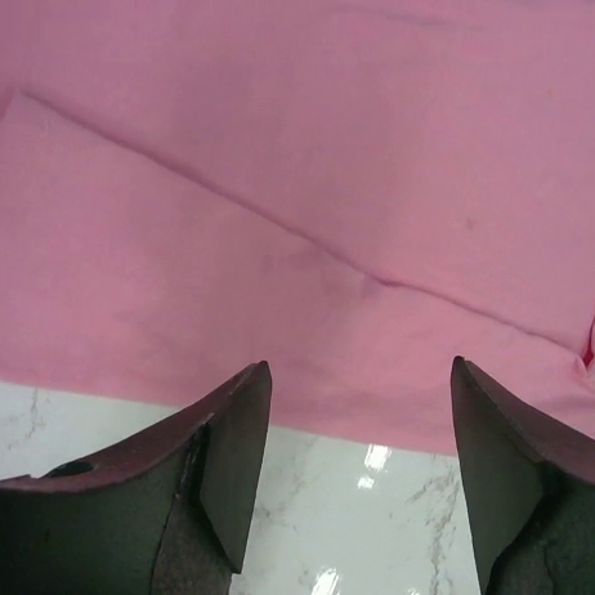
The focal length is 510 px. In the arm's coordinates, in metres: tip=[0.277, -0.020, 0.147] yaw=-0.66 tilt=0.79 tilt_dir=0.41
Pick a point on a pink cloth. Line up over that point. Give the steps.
Pink cloth: at (354, 193)
Going straight down, the gripper lands at: (248, 299)
Gap right in the image ≈ 0.063 m
Gap up in the image ≈ 0.055 m
Image right, in the arm's axes = (cos(yaw), sin(yaw)) = (cos(-0.66), sin(-0.66)) = (0.790, -0.613)
Image up, in the arm's axes = (-sin(yaw), cos(yaw)) = (0.613, 0.790)
Move = gap right × image right + gap up × image up = 0.063 × (0.790, -0.613) + 0.055 × (0.613, 0.790) = (0.083, 0.005) m
Goal = tip + move = (0.277, -0.020) + (0.083, 0.005) = (0.360, -0.015) m
Distance to move = √(0.083² + 0.005²) = 0.083 m
Lined up before the move (within 0.02 m)? 0.083 ≥ 0.02, so no
